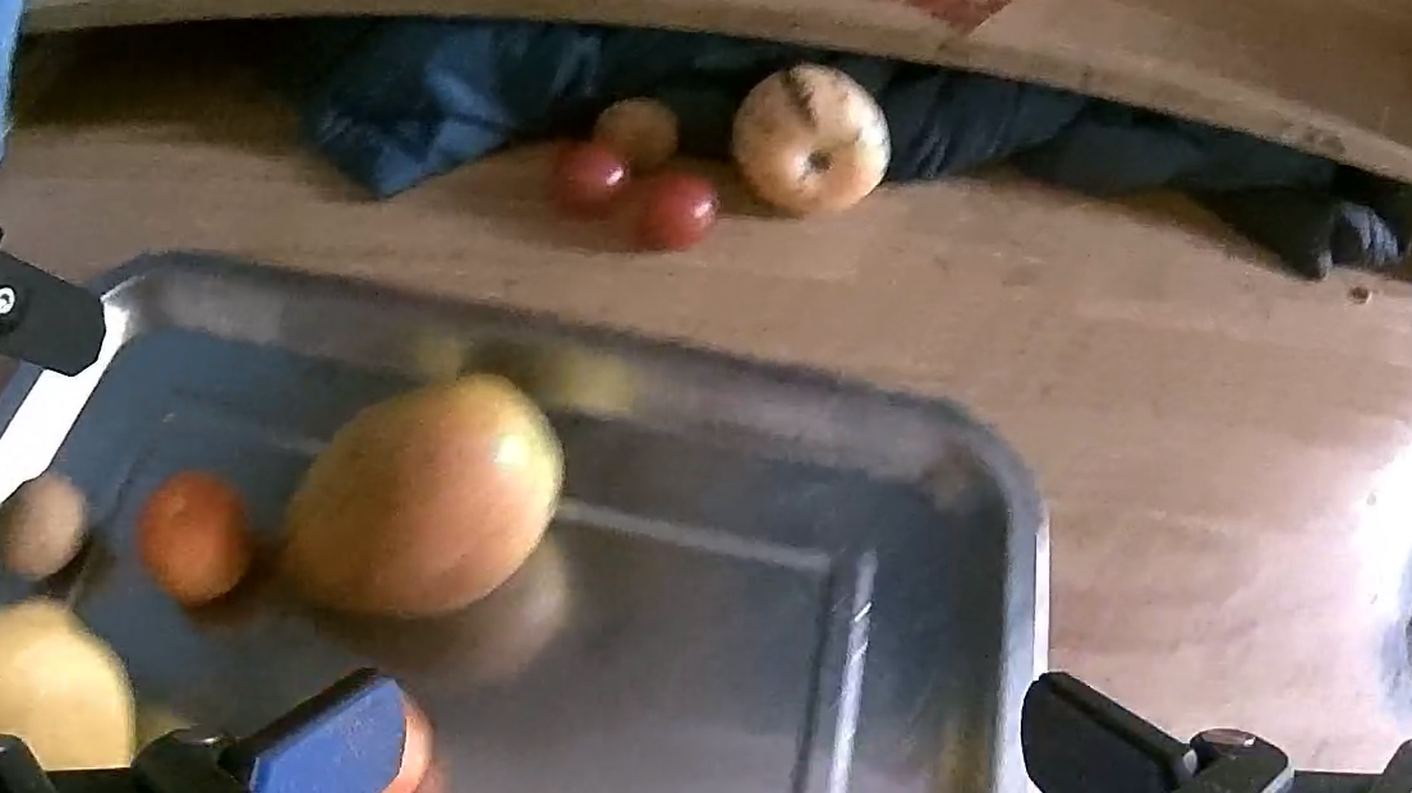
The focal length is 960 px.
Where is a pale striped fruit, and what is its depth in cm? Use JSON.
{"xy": [812, 137], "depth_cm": 29.8}
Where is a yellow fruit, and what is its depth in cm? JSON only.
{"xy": [19, 697], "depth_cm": 15.5}
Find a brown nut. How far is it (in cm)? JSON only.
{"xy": [40, 525], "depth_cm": 20.9}
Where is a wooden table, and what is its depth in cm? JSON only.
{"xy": [1148, 390], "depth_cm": 29.8}
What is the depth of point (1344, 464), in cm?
28.9
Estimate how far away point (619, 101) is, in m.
0.32
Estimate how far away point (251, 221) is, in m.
0.31
